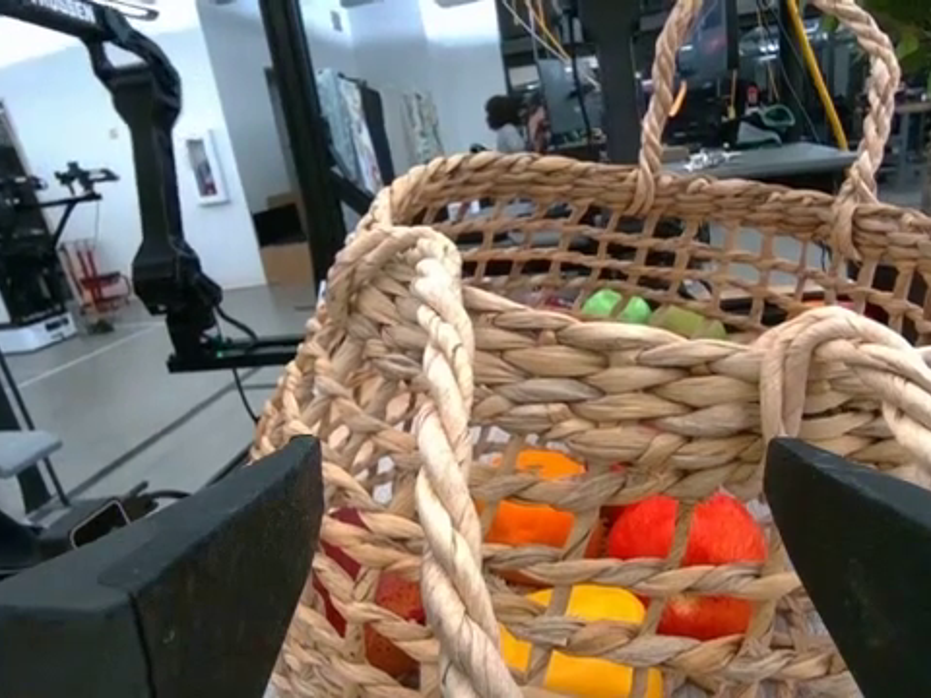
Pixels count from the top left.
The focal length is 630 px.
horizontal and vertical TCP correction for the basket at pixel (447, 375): Left by 0.8 inches and up by 0.3 inches.
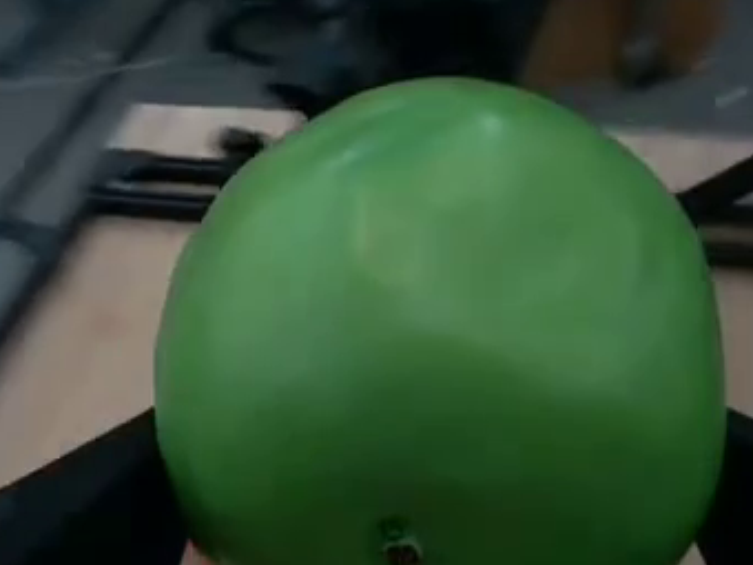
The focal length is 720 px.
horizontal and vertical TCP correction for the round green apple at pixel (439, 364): Left by 0.2 inches and up by 1.0 inches.
